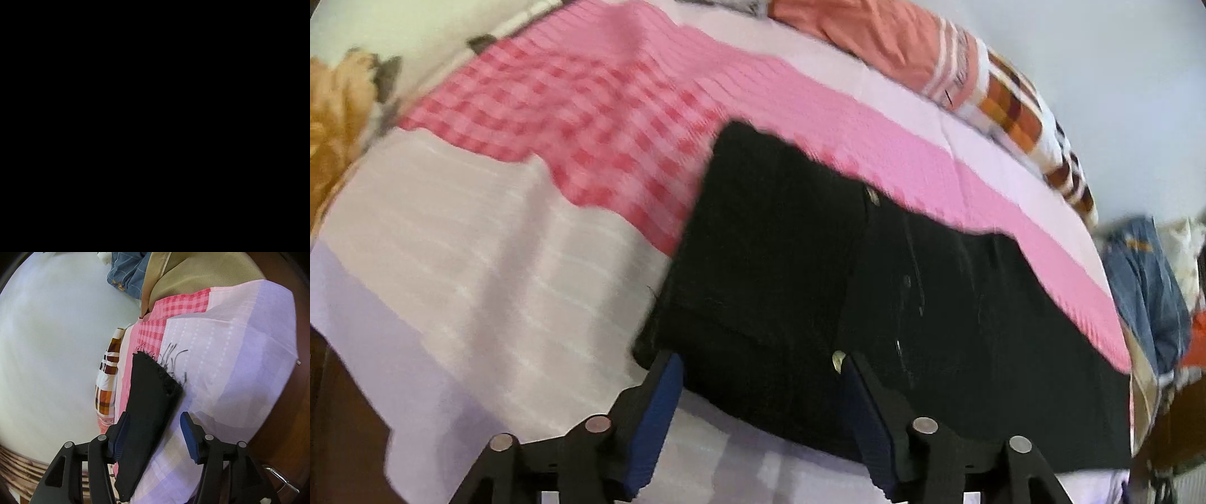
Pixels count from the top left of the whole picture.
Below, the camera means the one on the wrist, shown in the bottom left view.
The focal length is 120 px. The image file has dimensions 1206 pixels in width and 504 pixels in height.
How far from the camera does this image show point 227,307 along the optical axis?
0.095 metres

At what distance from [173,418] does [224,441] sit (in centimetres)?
7.8

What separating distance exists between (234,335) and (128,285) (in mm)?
589

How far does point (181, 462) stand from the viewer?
0.415 feet

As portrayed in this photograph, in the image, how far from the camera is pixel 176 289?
0.791ft

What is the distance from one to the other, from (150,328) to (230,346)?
7.19 inches

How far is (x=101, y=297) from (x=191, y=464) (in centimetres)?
88.3

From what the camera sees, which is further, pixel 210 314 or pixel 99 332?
pixel 99 332

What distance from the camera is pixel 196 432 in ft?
0.278

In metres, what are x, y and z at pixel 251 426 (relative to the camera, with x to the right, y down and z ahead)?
(0.081, 0.037, 0.070)

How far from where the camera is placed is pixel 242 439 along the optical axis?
2.93 inches

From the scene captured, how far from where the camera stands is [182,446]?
130 mm

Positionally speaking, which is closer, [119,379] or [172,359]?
[172,359]

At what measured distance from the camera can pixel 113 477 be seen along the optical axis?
2.539ft

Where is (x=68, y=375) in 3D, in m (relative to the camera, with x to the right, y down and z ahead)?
(-0.603, -0.057, 0.682)

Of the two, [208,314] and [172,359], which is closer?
[208,314]

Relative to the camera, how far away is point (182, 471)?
12.1 cm
